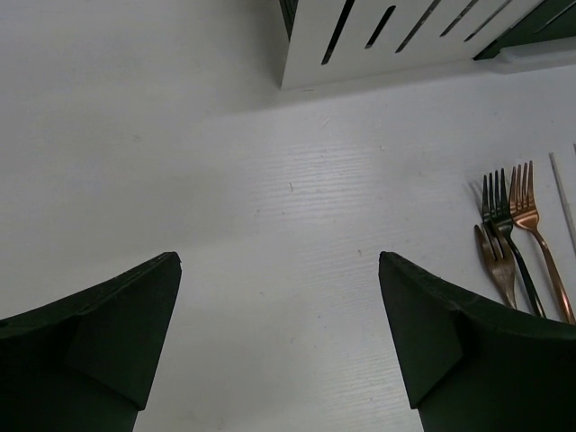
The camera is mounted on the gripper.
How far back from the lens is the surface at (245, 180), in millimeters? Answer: Maybe 296 millimeters.
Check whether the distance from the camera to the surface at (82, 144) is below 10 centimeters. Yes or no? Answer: no
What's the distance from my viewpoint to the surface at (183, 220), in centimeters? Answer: 28.7 centimeters, roughly.
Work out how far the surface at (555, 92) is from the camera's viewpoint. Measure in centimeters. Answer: Maybe 33.5 centimeters.
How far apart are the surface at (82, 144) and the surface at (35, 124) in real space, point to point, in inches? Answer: About 1.6 inches apart.
